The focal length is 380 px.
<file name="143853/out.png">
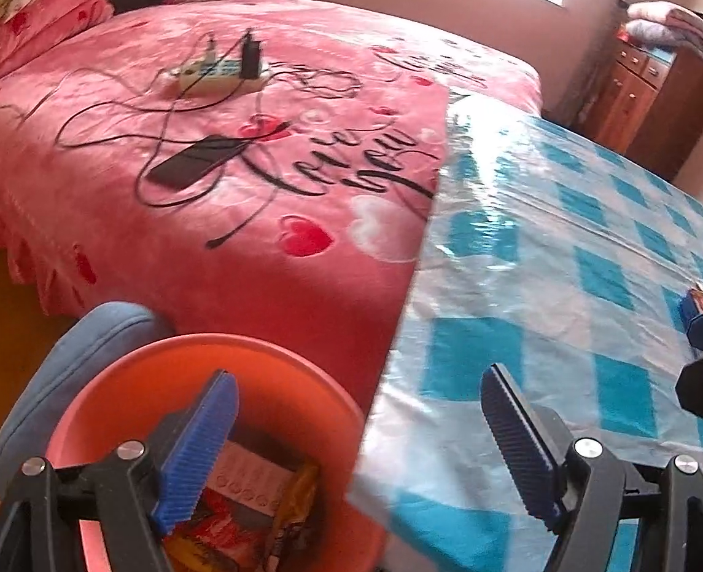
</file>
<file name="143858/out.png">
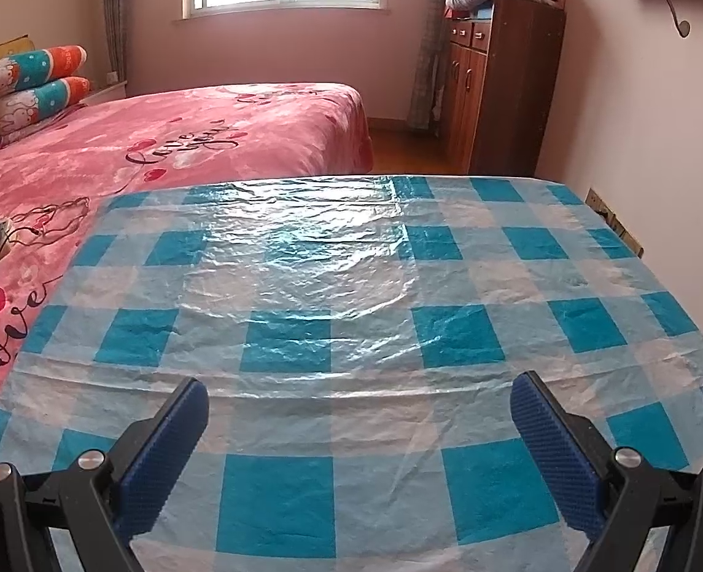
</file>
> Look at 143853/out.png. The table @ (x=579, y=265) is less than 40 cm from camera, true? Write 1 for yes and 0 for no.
1
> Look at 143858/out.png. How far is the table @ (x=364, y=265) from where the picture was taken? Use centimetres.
The camera is 31.0 cm from the table @ (x=364, y=265).
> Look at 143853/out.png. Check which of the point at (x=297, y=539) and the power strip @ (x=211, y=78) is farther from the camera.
I'd go with the power strip @ (x=211, y=78).
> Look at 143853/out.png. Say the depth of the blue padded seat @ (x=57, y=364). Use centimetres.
Somewhere near 23.1 cm.
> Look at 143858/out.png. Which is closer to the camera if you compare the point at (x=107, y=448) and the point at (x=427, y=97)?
Looks like the point at (x=107, y=448).
